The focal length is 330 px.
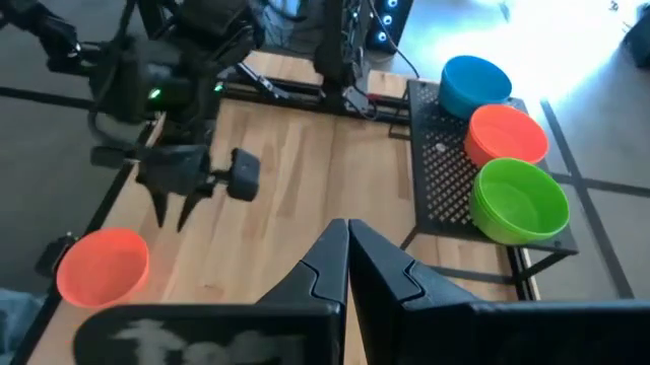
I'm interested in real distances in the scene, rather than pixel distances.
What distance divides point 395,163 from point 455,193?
0.754ft

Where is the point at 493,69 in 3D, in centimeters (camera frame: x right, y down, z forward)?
(30.2, -19.7, 58.5)

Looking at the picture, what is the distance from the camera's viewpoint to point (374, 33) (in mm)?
2254

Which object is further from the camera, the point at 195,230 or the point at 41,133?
the point at 41,133

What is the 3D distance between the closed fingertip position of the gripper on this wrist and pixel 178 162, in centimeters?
27.2

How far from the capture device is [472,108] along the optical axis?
0.548m

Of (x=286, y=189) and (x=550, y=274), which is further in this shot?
(x=550, y=274)

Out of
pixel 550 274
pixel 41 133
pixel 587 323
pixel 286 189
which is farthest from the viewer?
pixel 41 133

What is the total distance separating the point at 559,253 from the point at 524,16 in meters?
3.480

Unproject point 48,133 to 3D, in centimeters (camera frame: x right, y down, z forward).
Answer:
(-140.6, -23.7, 166.6)

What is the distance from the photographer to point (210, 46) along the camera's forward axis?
13.16 inches

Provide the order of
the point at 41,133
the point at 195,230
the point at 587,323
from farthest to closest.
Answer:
the point at 41,133, the point at 195,230, the point at 587,323

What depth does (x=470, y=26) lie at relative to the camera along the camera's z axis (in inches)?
112.14

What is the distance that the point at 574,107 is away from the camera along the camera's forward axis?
2331 millimetres

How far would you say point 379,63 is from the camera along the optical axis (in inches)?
90.56

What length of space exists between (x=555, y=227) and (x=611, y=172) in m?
2.146

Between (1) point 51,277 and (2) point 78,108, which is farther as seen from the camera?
(2) point 78,108

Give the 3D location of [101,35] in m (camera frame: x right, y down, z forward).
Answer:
(-1.456, -0.942, 2.135)

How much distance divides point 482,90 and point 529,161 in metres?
0.174

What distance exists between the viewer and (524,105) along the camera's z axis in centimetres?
61.6

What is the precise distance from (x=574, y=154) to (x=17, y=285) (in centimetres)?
288.9

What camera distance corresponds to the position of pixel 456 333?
0.043 meters

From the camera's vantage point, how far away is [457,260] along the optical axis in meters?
0.597

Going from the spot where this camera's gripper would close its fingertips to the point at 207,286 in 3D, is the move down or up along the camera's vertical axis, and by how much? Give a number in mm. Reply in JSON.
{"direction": "down", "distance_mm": 150}

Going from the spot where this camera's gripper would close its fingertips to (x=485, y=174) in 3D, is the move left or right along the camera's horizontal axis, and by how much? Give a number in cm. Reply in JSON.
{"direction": "right", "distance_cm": 21.7}

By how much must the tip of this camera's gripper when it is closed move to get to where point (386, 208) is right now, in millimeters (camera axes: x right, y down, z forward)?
(111, 37, 533)

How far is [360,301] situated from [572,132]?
266.6cm
